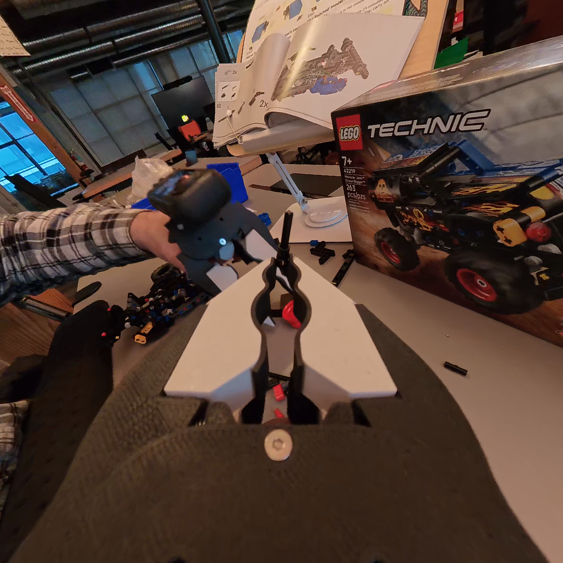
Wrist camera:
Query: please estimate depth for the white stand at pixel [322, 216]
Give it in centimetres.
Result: 45.9
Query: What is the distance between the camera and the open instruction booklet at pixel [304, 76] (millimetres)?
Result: 292
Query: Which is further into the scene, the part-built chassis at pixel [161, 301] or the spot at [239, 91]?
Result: spot at [239, 91]
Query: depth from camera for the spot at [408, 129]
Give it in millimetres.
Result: 184
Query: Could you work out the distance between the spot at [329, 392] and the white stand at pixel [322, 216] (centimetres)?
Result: 42.7
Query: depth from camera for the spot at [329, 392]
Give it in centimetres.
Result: 6.7
